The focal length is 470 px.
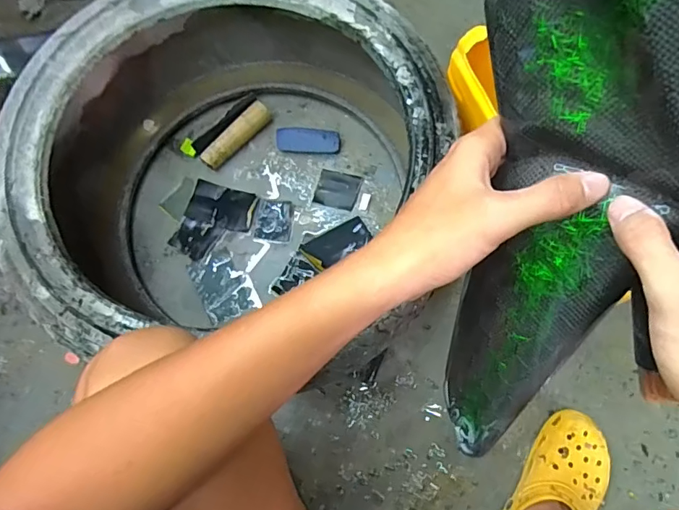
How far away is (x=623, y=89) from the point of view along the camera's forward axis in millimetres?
206

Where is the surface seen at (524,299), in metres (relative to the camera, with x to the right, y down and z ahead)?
(0.115, 0.027, 0.278)

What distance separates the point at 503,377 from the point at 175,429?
20.8cm

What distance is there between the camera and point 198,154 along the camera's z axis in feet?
2.83

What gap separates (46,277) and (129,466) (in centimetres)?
41.7

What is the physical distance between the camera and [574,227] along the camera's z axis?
0.803ft

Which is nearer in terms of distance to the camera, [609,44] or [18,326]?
[609,44]

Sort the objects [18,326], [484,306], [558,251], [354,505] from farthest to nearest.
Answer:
[18,326], [354,505], [484,306], [558,251]

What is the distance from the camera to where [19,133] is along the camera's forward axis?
2.060 feet

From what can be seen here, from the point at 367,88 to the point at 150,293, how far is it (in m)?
0.51

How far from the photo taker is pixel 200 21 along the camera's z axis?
80.8 centimetres

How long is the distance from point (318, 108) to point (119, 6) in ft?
1.07

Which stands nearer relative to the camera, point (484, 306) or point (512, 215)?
point (512, 215)

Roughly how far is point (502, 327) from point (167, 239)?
2.183 ft

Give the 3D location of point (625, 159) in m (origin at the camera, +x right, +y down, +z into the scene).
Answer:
(0.140, -0.047, 0.219)

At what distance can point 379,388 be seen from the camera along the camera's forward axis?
2.339ft

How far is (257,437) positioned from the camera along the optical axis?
0.34 meters

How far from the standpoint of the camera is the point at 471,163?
24.2 cm

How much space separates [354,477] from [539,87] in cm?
61.3

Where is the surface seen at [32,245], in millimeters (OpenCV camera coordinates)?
(-349, -8, 575)

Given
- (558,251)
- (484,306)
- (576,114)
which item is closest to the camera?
(576,114)

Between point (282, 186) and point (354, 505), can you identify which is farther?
point (282, 186)

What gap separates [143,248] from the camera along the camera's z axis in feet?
2.67
